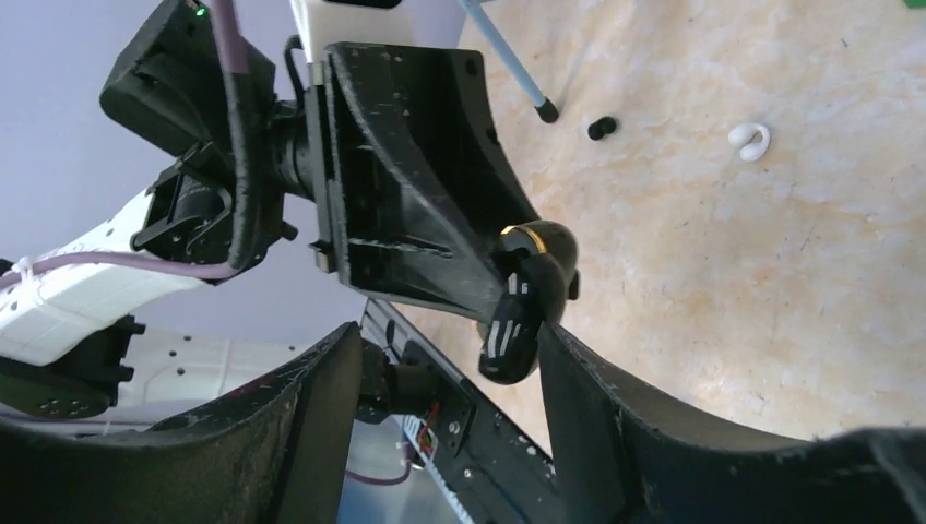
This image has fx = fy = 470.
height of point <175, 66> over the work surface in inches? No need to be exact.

13 in.

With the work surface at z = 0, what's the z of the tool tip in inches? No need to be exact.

10 in.

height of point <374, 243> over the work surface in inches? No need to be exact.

10 in.

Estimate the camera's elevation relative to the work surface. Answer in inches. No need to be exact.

13 in.

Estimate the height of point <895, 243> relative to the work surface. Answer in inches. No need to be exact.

0 in.

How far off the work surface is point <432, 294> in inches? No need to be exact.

9 in.

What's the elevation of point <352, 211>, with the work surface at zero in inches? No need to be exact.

10 in.

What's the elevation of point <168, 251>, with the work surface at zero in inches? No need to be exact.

13 in.

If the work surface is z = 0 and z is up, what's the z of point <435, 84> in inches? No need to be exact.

9 in.

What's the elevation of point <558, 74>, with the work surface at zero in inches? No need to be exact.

0 in.

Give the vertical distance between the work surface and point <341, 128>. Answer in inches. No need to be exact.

11 in.

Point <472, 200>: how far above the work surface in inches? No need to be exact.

8 in.

